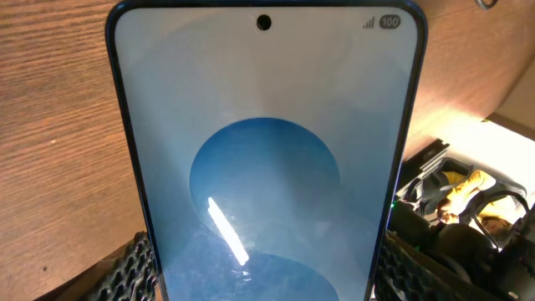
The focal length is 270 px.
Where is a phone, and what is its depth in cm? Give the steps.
Location: (266, 84)
Opposite edges: (129, 150), (402, 150)
Apparent size = 402 - 129 = 273 px
Physical size ≈ 7.6 cm
Distance = focal length * physical size / apparent size = 270 * 7.6 / 273 = 7.5 cm
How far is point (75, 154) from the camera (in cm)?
12.7
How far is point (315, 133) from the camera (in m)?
0.074
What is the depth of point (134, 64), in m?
0.068
